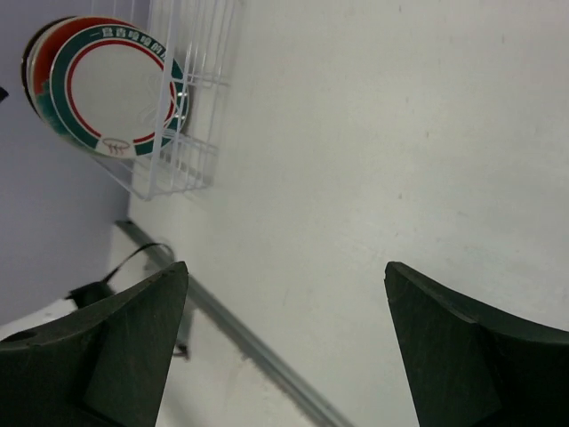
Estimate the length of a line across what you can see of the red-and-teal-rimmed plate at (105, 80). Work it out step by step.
Actual size ≈ 19.0 cm
Edge pixels: (96, 151), (113, 25)
Size in the image = √((113 − 96)² + (151 − 25)²) = 127 px
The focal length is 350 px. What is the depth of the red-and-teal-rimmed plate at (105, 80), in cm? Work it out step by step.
Distance = focal length × actual size ÷ size in the image = 350 × 19.0 ÷ 127 = 52.4 cm
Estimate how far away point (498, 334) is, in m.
0.07
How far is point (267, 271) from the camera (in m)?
0.49
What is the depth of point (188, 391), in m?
0.65
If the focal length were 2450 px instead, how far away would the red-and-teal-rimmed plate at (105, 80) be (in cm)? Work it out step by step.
Distance = focal length × actual size ÷ size in the image = 2450 × 19.0 ÷ 127 = 366.5 cm
